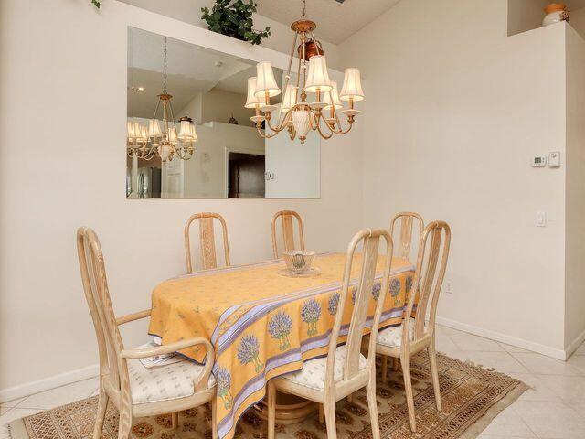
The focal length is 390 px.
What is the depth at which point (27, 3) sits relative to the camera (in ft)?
7.57

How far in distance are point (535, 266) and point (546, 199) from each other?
0.53 meters

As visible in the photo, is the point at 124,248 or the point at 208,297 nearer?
the point at 208,297

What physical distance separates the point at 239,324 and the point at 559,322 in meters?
2.67

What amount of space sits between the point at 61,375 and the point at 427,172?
3.43 m

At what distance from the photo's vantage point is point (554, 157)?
2.91 meters

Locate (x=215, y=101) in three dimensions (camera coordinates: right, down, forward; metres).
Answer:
(-0.66, -1.00, 3.31)

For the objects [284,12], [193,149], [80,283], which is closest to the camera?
[80,283]

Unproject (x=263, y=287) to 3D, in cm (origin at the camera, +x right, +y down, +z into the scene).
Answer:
(-14, 34, 194)

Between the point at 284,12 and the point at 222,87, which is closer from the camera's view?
the point at 222,87

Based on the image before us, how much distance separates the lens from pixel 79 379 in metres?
2.53

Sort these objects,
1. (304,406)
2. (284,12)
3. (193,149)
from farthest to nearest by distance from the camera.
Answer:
1. (284,12)
2. (193,149)
3. (304,406)

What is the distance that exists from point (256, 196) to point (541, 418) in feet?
8.37

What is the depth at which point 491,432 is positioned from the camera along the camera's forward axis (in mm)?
2002

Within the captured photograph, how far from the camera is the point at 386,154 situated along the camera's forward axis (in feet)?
13.9

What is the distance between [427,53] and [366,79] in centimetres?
76

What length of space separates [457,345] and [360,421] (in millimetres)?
1523

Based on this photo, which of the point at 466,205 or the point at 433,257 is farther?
the point at 466,205

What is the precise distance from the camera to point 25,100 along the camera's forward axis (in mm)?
2305

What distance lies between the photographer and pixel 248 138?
11.6ft

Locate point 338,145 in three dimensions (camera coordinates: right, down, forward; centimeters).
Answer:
(50, -80, 421)

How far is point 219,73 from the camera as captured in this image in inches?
130

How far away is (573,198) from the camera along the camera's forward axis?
302 cm
